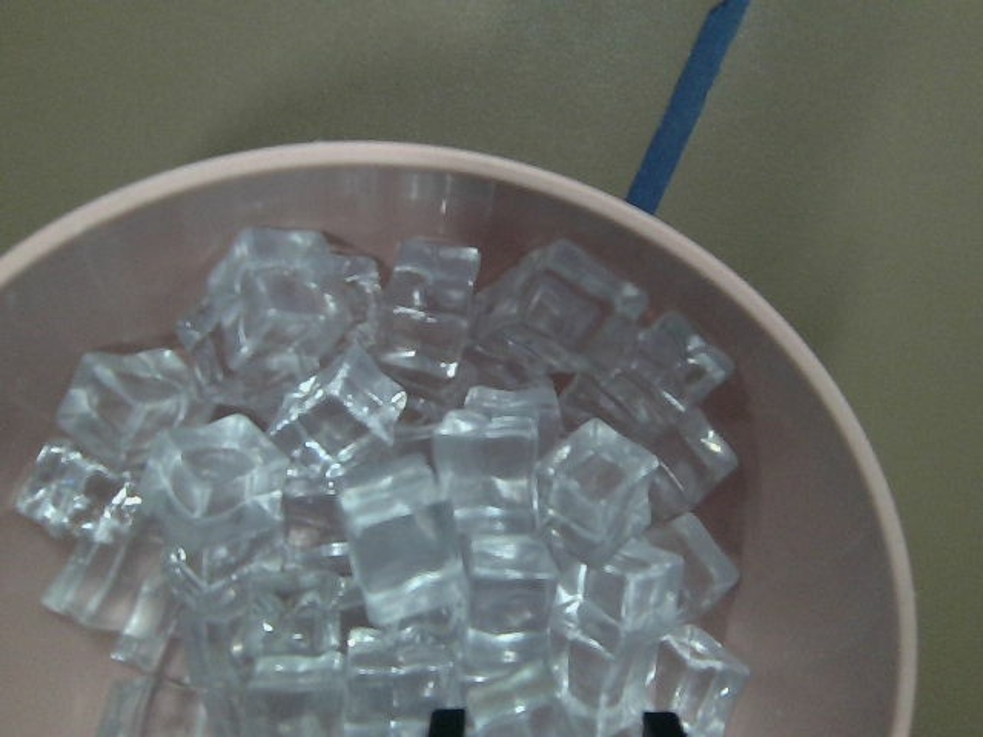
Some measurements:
(1) I'm curious how wide the ice at (483,456) is.
Solution: 0.8 in.
(2) I'm wondering how far the ice at (483,456) is from the pink bowl at (817,618).
Solution: 3.2 in.
